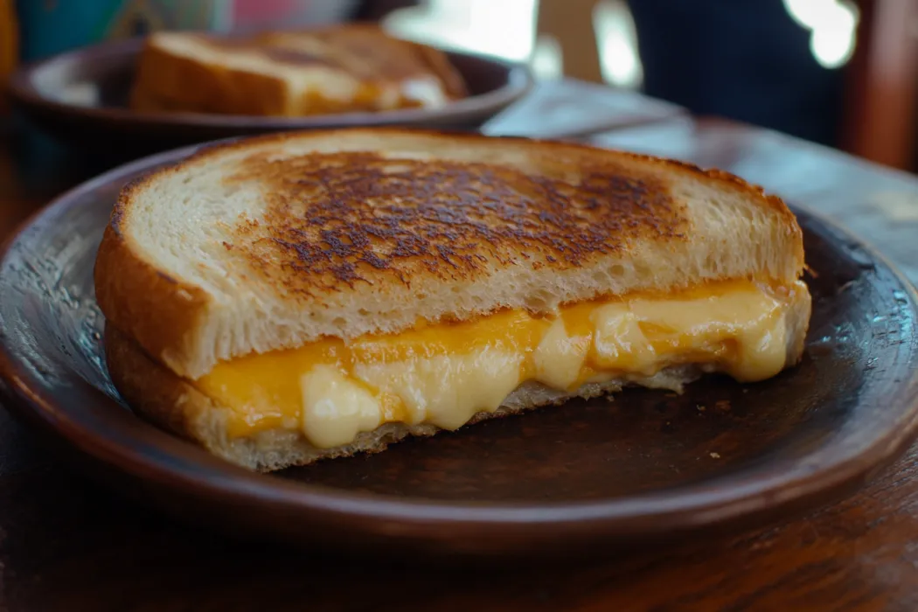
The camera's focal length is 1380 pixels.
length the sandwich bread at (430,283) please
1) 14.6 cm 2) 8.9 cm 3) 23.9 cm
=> 1
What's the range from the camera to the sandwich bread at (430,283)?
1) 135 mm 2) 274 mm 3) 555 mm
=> 2
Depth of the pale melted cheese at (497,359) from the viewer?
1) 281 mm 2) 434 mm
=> 1
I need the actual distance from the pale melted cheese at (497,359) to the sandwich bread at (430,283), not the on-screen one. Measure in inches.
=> 0.8 in
